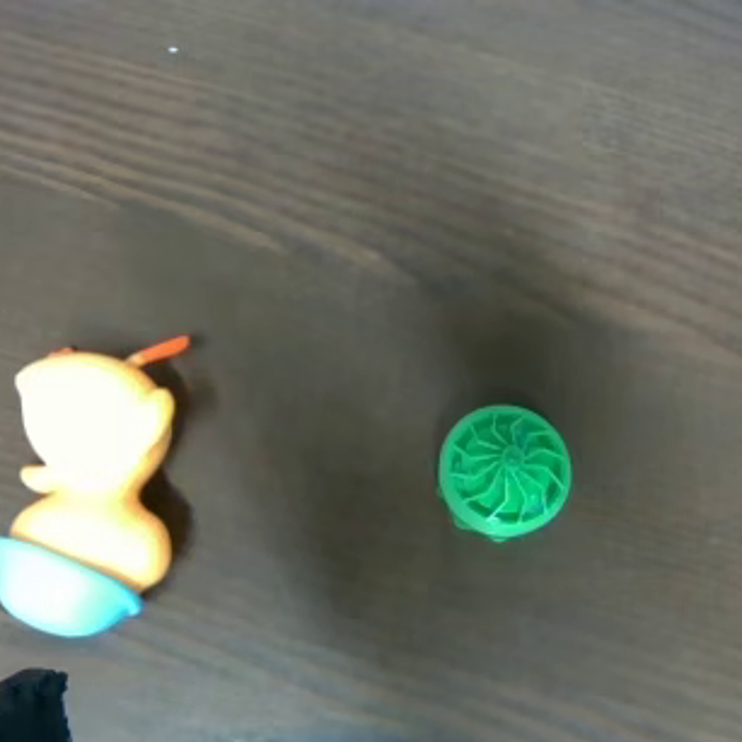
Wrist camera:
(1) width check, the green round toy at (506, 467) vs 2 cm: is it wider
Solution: Yes.
